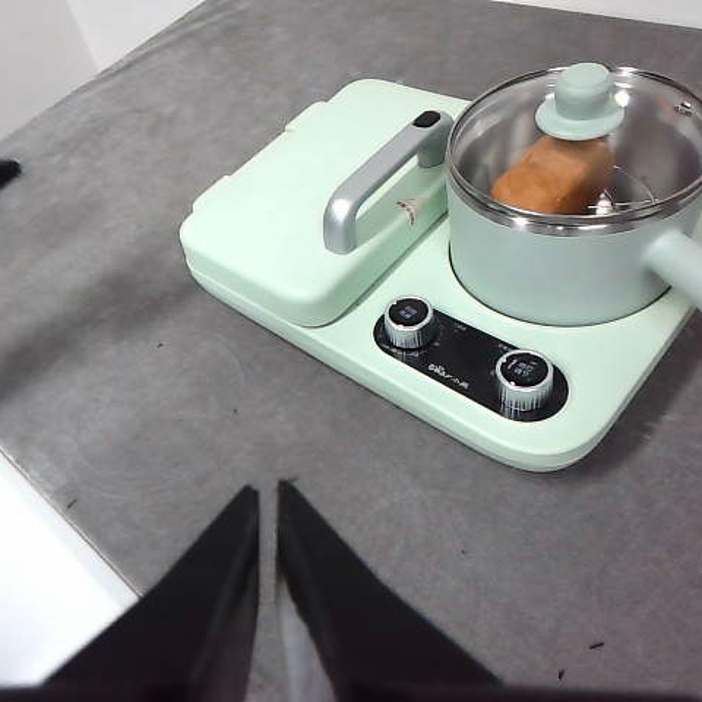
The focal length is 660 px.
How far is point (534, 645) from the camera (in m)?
0.37
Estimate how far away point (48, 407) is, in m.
0.57
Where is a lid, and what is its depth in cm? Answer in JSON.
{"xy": [660, 130], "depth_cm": 40.6}
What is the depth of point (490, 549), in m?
0.41
